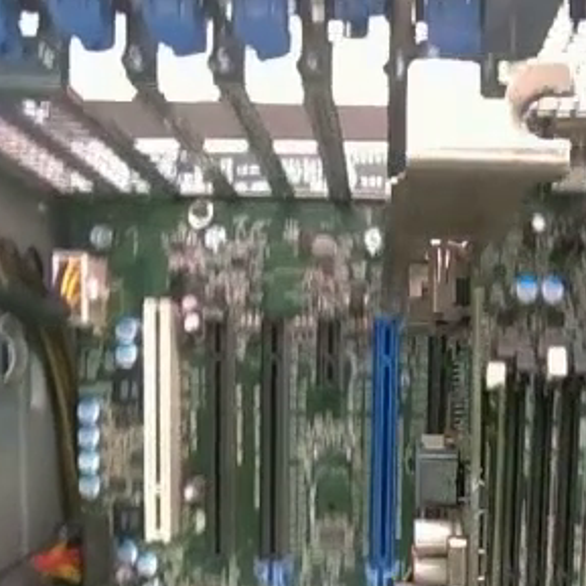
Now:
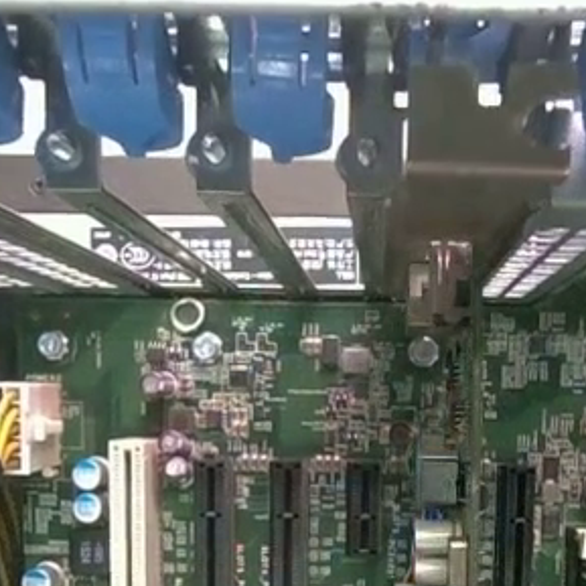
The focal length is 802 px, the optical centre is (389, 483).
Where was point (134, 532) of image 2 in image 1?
[162, 369]
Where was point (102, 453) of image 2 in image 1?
[137, 314]
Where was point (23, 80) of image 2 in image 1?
[116, 13]
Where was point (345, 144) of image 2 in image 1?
[301, 57]
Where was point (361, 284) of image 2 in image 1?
[327, 191]
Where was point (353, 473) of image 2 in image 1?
[322, 330]
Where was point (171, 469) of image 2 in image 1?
[188, 325]
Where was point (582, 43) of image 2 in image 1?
out of view
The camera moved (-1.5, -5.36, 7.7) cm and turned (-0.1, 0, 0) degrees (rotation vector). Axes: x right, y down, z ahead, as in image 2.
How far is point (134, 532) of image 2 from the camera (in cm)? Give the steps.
Same point in image 1: (162, 369)
Lens distortion: small
Without the rotation = (162, 369) rotated by (0.1, 0, 0) degrees = (162, 368)
Disparity in y = 368 - 532 = -164 px
Pixels from centre = 368 - 483 = -115 px
Depth = (focal length * move down - pixels from centre * move ahead) / disparity = (802 * (-5.36) - (-115) * 7.7) / (-164) = (-4298.72 - (-885.5)) / (-164) = -3413.22 / (-164) = 20.8 cm
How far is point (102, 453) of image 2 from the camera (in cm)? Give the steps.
Same point in image 1: (137, 314)
Lens distortion: small
Without the rotation = (137, 314) rotated by (0.1, 0, 0) degrees = (137, 313)
Disparity in y = 313 - 453 = -140 px
Pixels from centre = 313 - 483 = -170 px
Depth = (focal length * move down - pixels from centre * move ahead) / disparity = (802 * (-5.36) - (-170) * 7.7) / (-140) = (-4298.72 - (-1309)) / (-140) = -2989.72 / (-140) = 21.4 cm
